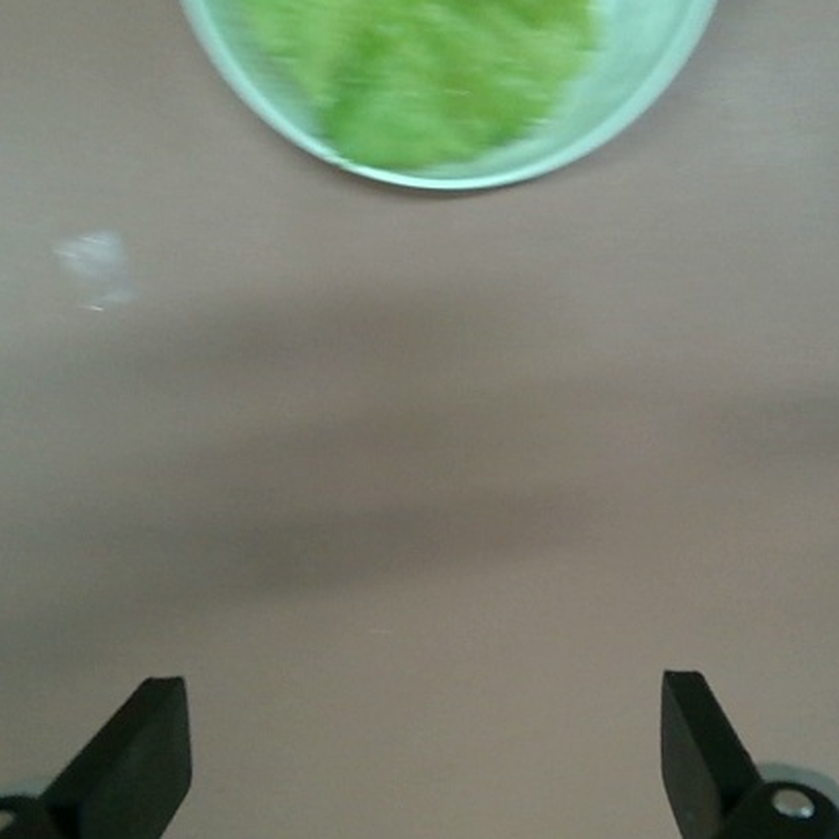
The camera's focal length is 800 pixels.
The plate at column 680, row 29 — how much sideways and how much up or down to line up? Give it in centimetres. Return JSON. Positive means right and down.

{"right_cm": 8.3, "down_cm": -18.0}

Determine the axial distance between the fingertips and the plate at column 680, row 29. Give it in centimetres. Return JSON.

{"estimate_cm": 14.2}

